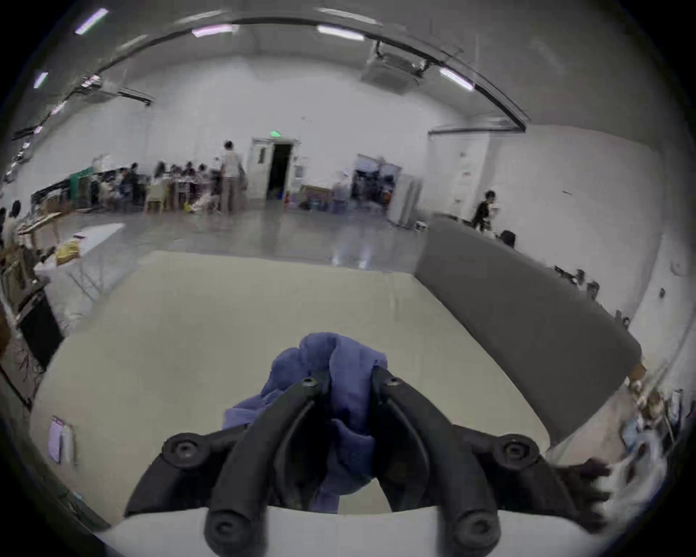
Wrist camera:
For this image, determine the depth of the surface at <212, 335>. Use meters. 0.618 m
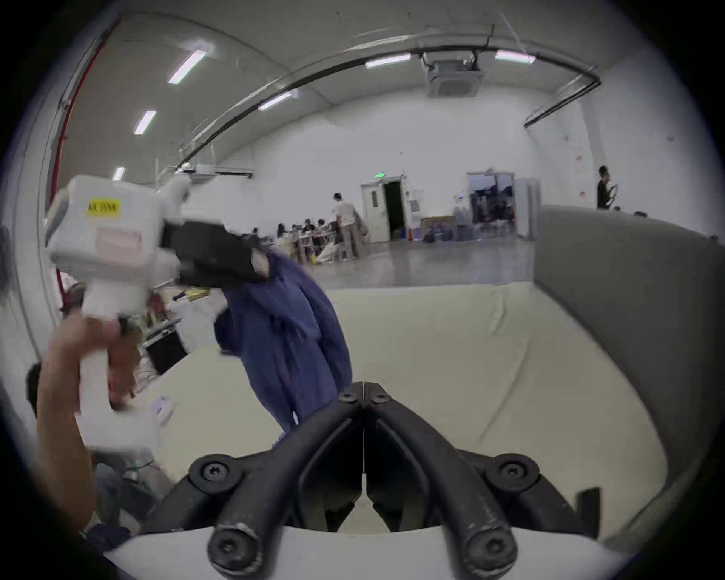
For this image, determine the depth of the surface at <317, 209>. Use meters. 7.040 m
